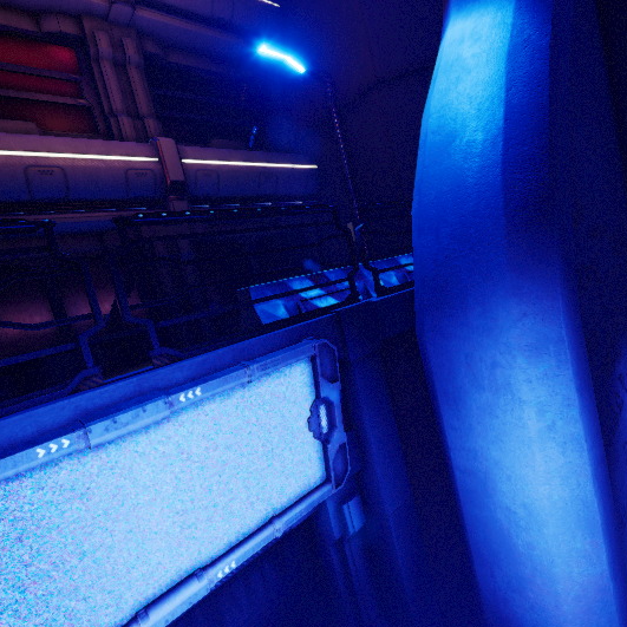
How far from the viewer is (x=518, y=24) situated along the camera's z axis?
13.6 feet

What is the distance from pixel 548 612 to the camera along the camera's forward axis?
12.1ft

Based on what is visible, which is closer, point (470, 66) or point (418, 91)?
point (470, 66)

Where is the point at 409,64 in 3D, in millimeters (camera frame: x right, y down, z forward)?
(2365, -6141, 9432)

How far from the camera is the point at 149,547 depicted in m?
2.62

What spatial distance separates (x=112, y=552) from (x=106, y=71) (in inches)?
394

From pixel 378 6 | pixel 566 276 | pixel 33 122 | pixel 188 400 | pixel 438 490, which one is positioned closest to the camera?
pixel 188 400

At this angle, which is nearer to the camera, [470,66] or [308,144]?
[470,66]

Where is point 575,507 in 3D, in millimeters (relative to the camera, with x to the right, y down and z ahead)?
(2448, 1813, 3449)

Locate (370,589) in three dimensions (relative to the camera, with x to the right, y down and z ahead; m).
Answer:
(0.72, 3.50, 4.69)

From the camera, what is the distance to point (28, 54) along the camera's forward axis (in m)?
8.22

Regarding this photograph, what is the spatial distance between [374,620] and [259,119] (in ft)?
41.2

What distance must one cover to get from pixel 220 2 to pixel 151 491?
11990 millimetres

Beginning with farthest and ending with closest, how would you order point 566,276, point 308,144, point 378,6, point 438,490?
point 308,144 > point 378,6 > point 438,490 > point 566,276

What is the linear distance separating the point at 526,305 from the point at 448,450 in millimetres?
1849

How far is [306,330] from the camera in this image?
12.8ft

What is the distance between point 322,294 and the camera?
5357 mm

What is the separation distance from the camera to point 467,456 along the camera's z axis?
13.0ft

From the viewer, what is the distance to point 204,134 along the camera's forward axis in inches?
421

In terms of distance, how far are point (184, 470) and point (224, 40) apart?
37.8ft

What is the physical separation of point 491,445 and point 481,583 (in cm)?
181

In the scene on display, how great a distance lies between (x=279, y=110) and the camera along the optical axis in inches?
472

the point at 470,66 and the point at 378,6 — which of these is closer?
the point at 470,66
